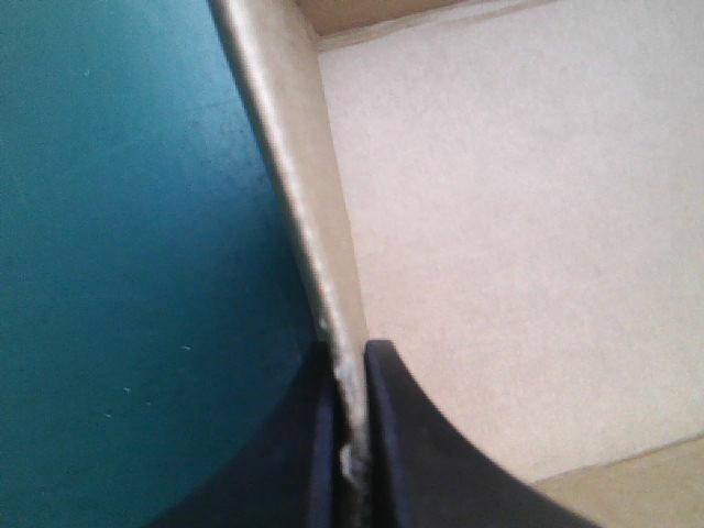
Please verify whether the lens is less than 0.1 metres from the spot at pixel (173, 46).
no
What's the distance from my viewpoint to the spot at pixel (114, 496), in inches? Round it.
9 inches
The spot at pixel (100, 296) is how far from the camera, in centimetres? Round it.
22 centimetres
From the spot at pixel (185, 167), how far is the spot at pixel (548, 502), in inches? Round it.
8 inches
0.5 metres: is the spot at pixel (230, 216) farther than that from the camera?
no
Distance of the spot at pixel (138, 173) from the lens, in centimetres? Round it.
22 centimetres
